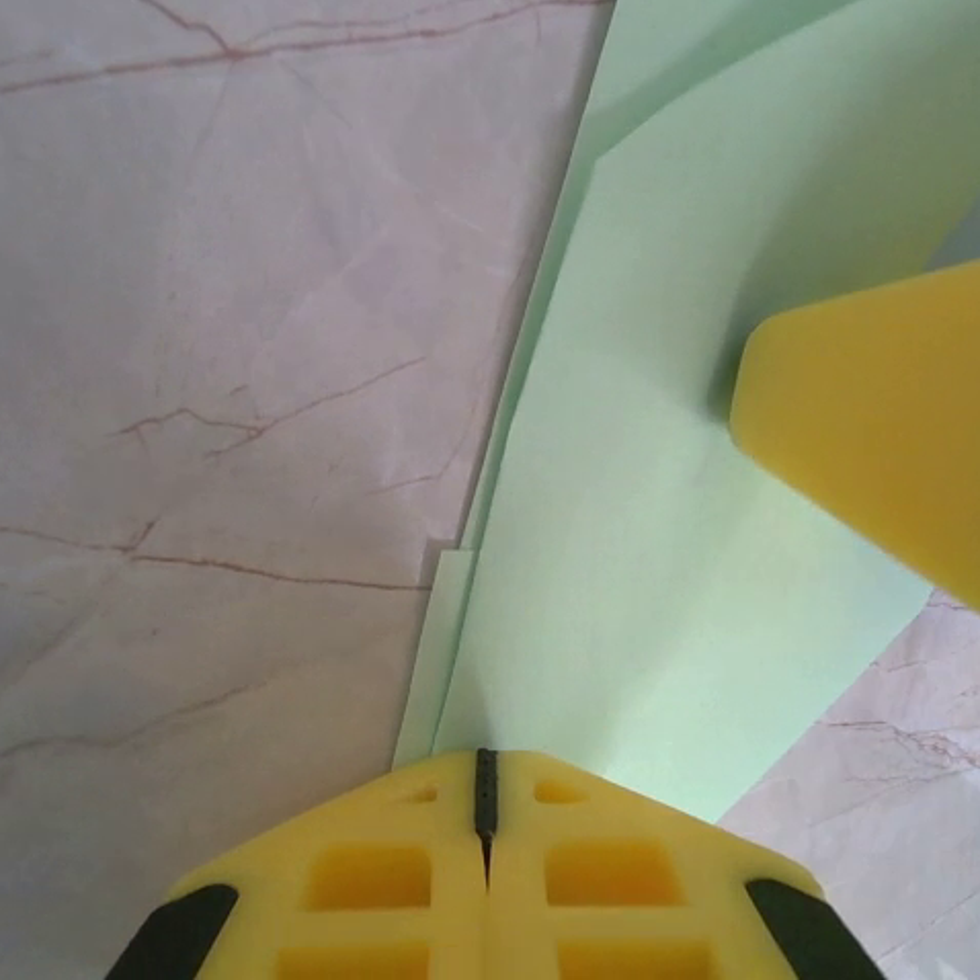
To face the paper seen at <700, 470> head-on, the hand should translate 3 cm to the right and 3 cm up.
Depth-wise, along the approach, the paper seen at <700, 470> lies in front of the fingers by 2 cm.
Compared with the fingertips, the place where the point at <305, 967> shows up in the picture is lower.
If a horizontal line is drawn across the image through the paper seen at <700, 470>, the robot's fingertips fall below it.
